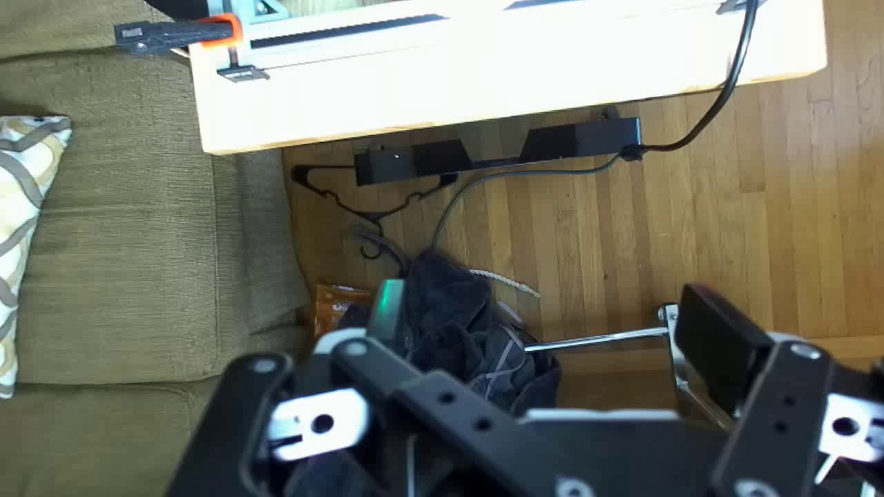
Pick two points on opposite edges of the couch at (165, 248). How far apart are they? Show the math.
Actual span: about 50.8 cm
Opposite edges: (31, 248), (293, 248)
Span in pixels = 293 - 31 = 262 px
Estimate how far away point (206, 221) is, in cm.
85.1
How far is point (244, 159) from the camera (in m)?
1.023
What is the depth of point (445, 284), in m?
1.184
